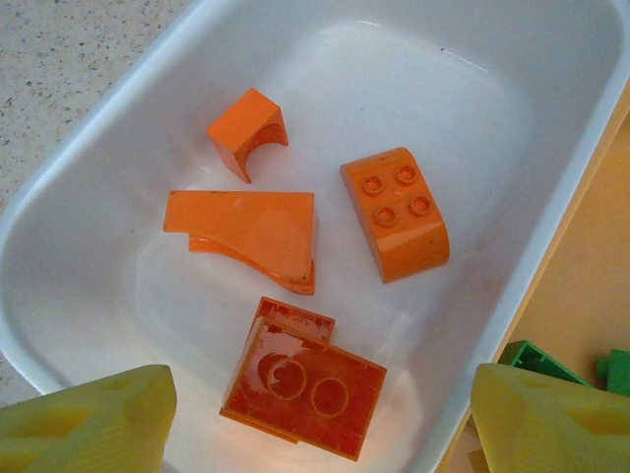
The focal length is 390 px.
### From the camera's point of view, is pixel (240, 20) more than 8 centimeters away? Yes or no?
yes

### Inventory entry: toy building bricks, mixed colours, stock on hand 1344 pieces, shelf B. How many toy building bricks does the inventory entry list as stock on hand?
The entry lists 1344 pieces in stock.

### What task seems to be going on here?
Sorting toy blocks by colour

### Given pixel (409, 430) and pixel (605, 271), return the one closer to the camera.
Pixel (409, 430) is nearer the lens.

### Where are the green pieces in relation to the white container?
The green pieces are outside the white container, next to its right side.

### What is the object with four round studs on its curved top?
It is an orange toy building brick.

